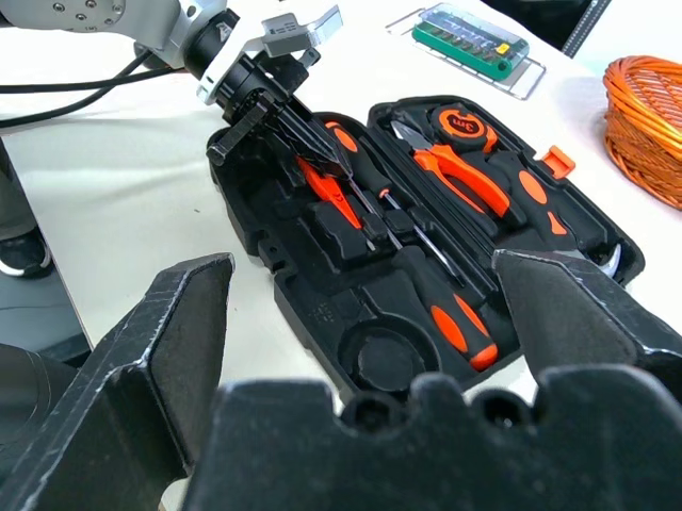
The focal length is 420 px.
Let me know whether pixel x=281, y=45 is farther from the camera than 42 centimetres. Reply YES or NO.

NO

What's the depth to pixel x=31, y=400?

Pixel x=31, y=400 lies at roughly 35.6 centimetres from the camera.

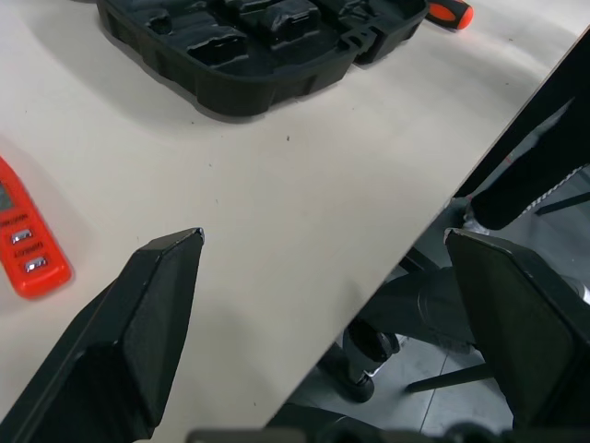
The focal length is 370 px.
Let me know whether pixel x=418, y=364 is farther from the camera than 54 centimetres. Reply YES or NO.

YES

What's the depth to pixel x=337, y=41?

Pixel x=337, y=41 lies at roughly 24.2 centimetres from the camera.

